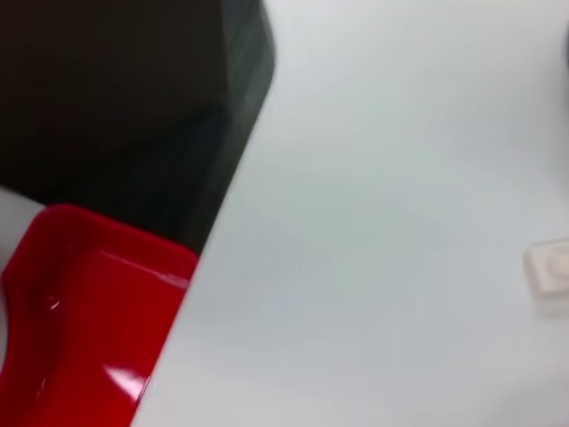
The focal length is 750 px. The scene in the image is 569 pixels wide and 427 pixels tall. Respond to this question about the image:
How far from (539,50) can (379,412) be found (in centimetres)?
15.2

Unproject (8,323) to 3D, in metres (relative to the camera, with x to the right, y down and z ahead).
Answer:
(-0.237, 0.094, 0.650)

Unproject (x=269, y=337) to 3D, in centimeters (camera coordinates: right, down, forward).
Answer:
(-0.5, 4.0, 24.5)

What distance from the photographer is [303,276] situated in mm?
253

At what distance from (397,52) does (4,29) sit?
0.513 metres

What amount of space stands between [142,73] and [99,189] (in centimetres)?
21.1

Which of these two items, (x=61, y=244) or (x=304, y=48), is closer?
(x=304, y=48)

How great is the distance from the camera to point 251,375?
240mm

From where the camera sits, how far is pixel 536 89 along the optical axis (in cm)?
28.2

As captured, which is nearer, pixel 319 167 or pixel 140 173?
pixel 319 167

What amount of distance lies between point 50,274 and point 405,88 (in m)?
0.527

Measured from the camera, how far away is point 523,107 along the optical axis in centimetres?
27.9

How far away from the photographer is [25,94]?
2.554 feet

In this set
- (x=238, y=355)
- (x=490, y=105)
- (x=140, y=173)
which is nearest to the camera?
(x=238, y=355)

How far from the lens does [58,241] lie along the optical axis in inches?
28.72

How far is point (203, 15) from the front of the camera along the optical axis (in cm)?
85.6

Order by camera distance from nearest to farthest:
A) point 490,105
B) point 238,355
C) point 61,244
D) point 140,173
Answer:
point 238,355 < point 490,105 < point 61,244 < point 140,173

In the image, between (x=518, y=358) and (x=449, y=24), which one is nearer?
(x=518, y=358)

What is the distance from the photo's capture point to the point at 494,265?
255mm

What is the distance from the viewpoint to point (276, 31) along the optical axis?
11.52 inches

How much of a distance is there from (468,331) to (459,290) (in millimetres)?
14

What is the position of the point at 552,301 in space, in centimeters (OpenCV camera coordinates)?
(8.9, 2.9, 25.0)

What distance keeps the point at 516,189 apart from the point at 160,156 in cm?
80.5
